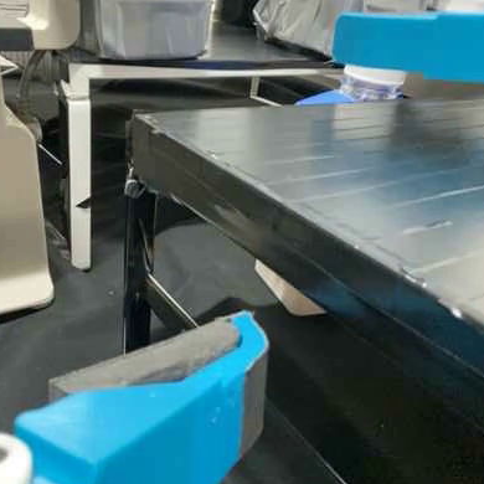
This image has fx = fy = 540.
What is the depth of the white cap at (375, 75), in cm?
32.8
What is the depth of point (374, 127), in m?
0.277
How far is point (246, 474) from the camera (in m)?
0.279
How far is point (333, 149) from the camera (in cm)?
23.7
